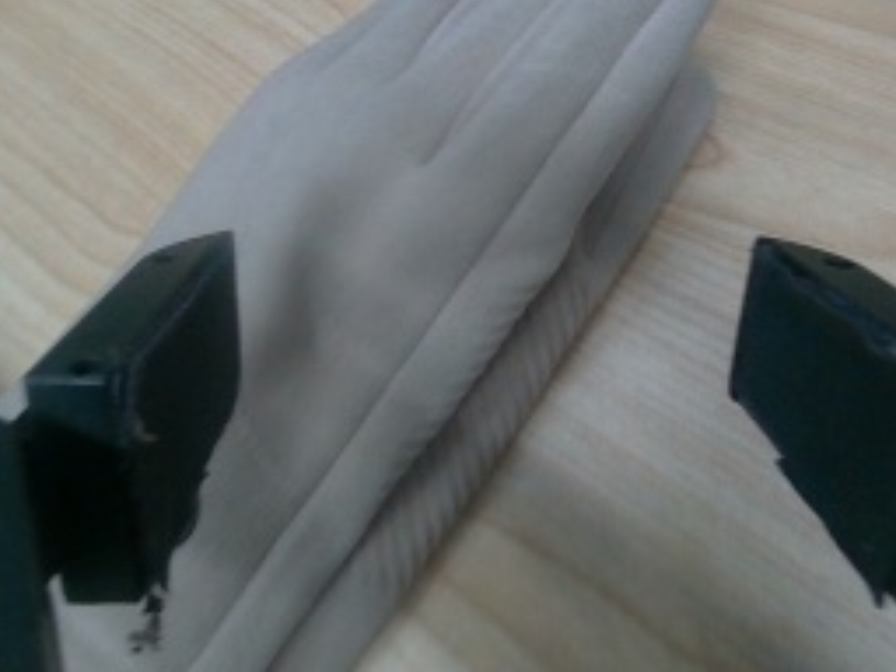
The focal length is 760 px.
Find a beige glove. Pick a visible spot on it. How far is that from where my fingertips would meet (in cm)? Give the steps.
Where the fingertips would meet: pixel (472, 295), depth ≈ 11.2 cm
Beige glove: pixel (404, 173), depth ≈ 14.4 cm
Forward = object depth - fingertip depth = 14.4 - 11.2 = 3.2 cm
Right of the fingertips ≈ -1.0 cm
Down from the fingertips ≈ -2.1 cm
Total distance = √(forward² + right² + down²) = √(3.2² + (-1.0)² + (-2.1)²) = 4.0 cm
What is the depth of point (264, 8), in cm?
23.1
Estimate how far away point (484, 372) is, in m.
0.151
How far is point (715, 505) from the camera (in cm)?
13.7
